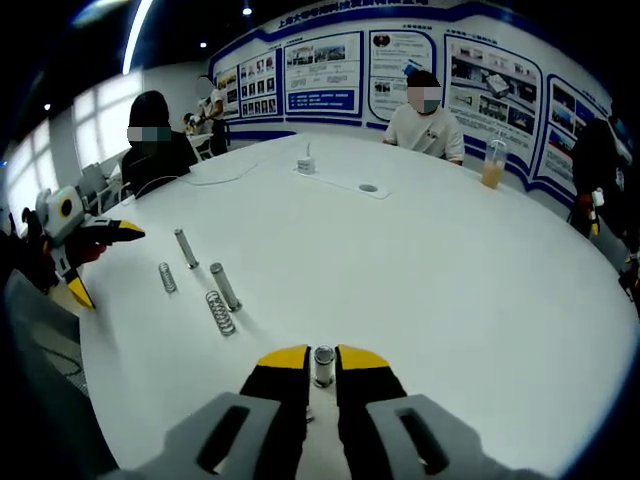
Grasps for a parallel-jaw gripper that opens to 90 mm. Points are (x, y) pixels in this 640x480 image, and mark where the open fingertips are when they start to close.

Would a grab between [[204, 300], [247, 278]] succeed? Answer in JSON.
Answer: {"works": true}

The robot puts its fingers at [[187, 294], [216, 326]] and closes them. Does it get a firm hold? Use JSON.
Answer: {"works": false, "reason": "misses"}

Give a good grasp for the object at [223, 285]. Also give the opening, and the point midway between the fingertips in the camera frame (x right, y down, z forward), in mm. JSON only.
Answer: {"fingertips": [[208, 279], [237, 309]], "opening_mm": 54, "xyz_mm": [-95, 43, 177]}

